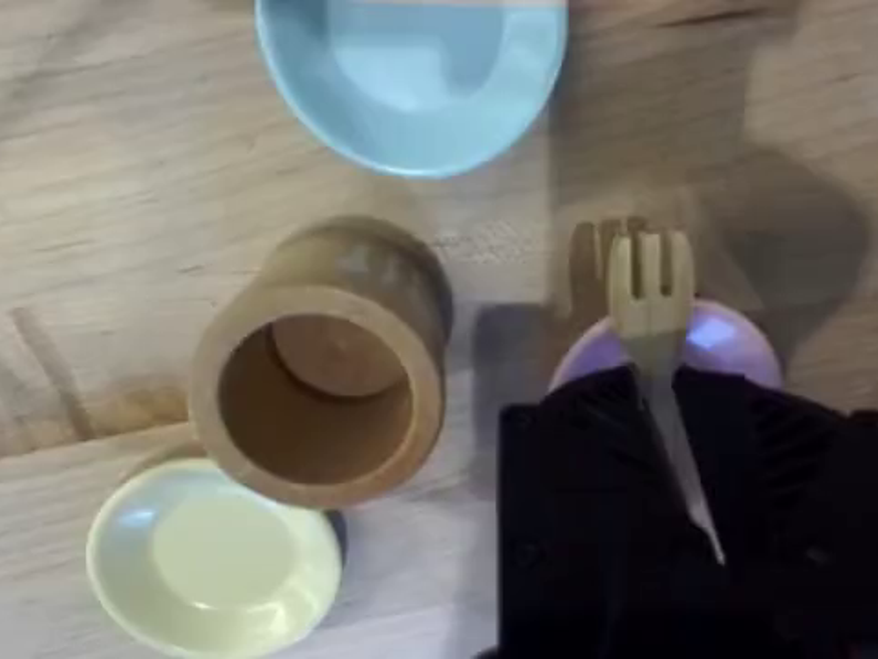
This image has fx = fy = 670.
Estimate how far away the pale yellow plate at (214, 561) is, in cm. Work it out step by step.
Actual size ≈ 7.9 cm
Opposite edges: (98, 514), (321, 620)
Apparent size = sqrt((321 - 98)^2 + (620 - 514)^2) = 247 px
Depth = focal length * actual size / apparent size = 670 * 7.9 / 247 = 21.4 cm
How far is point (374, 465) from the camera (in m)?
0.16
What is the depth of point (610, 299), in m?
0.20
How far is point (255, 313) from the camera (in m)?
0.15
